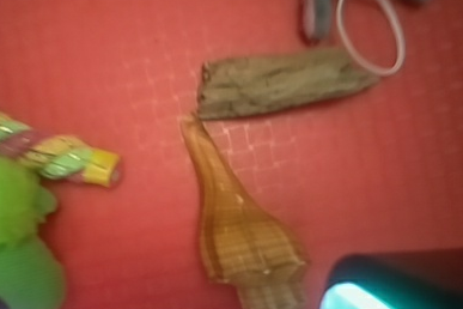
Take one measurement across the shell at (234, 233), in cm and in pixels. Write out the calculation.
Actual span ≈ 2.7 cm
Opposite edges: (202, 259), (263, 210)
Span in the image = √((263 − 202)² + (259 − 210)²) = 78 px
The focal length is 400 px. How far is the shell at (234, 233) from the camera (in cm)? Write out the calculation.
Distance from the camera = focal length × actual span ÷ span in the image = 400 × 2.7 ÷ 78 = 13.8 cm
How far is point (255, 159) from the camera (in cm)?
15.2
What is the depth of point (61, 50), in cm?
15.7
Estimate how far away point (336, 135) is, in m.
0.15
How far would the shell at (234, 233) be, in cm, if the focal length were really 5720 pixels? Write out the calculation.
Distance from the camera = focal length × actual span ÷ span in the image = 5720 × 2.7 ÷ 78 = 198.0 cm
